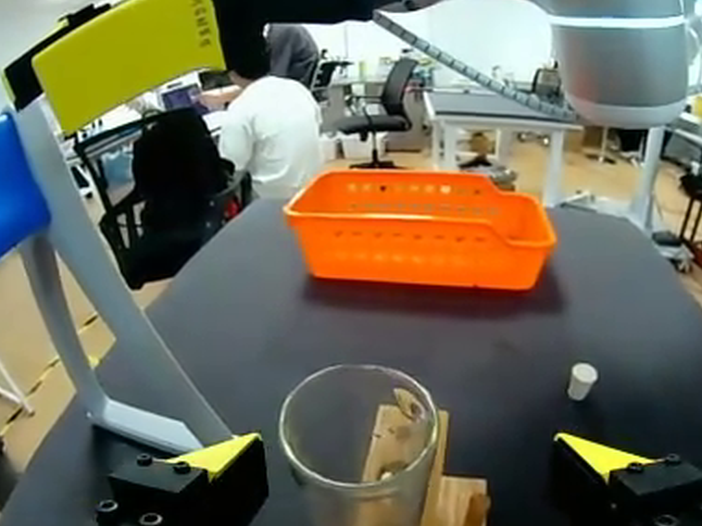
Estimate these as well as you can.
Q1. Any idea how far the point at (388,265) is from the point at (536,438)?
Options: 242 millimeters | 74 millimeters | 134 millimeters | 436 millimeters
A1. 242 millimeters

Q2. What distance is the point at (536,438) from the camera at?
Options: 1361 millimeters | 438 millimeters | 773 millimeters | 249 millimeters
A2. 249 millimeters

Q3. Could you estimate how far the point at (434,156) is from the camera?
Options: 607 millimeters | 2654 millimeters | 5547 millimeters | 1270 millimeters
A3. 2654 millimeters

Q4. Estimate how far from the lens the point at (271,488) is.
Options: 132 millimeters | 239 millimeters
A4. 239 millimeters

